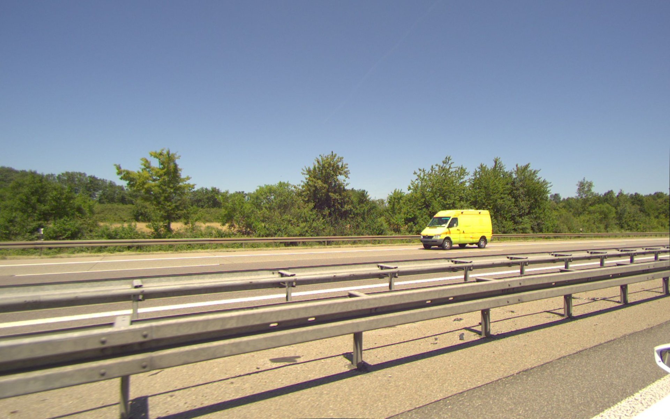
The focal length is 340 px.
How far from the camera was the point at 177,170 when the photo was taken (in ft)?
75.6

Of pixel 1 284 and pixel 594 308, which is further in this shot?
pixel 1 284

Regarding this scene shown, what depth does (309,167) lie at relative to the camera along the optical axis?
29.5 m

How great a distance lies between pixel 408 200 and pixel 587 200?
1540 inches

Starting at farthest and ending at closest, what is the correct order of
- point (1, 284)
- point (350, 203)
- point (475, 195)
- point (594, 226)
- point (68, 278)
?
point (594, 226) > point (475, 195) > point (350, 203) > point (68, 278) > point (1, 284)

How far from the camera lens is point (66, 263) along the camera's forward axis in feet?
29.2

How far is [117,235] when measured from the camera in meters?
20.6

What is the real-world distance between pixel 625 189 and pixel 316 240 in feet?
197

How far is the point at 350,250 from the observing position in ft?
62.2

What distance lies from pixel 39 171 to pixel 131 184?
5.02 meters

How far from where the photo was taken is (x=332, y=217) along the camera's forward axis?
28.7m

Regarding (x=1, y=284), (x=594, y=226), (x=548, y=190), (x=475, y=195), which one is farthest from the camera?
(x=594, y=226)

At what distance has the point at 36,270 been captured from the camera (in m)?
8.56

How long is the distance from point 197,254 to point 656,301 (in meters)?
16.4

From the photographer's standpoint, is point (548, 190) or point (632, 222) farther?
point (632, 222)

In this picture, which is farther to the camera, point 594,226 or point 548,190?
point 594,226

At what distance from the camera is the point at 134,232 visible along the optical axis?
2126cm

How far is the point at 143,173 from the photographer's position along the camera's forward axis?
21.7 m

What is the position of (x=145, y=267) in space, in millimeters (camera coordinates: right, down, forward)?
(-6383, 1771, 11410)

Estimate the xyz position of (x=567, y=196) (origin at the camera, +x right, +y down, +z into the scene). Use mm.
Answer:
(36490, -2440, 54497)

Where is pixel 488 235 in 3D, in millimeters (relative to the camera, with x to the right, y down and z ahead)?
(10772, 1602, 24514)

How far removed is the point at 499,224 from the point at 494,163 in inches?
731

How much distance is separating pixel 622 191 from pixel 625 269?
68341 mm
